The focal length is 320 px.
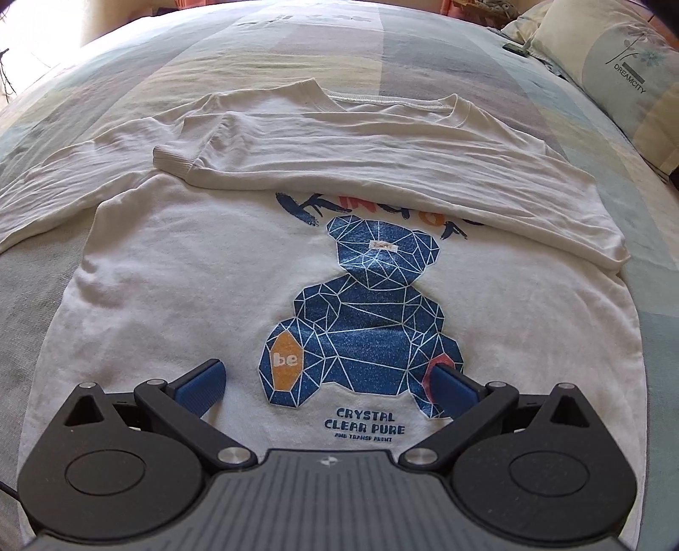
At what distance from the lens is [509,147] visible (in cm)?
25.0

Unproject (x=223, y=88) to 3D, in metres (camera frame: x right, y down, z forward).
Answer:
(-0.126, -0.240, 0.303)

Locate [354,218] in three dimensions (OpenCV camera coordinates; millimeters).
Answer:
(16, -46, 197)

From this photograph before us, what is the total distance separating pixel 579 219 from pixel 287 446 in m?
0.281

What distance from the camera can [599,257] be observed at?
0.181 m

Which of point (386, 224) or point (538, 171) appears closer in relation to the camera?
point (386, 224)

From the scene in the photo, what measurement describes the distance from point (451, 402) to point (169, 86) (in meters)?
0.449

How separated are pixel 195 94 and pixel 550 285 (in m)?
0.401

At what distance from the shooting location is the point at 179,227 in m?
0.190

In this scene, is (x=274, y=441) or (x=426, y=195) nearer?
(x=274, y=441)

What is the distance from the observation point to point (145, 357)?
14.5cm

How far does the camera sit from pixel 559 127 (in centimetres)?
31.9

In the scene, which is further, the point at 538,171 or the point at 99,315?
the point at 538,171

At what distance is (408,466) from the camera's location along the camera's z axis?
0.179 ft

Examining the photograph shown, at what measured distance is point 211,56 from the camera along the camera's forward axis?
1.204 feet

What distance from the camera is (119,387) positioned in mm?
135

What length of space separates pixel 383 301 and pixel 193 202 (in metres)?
0.146

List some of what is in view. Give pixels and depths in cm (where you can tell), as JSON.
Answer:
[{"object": "pillow", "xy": [615, 68]}, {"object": "shirt", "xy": [170, 297], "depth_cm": 16.4}]
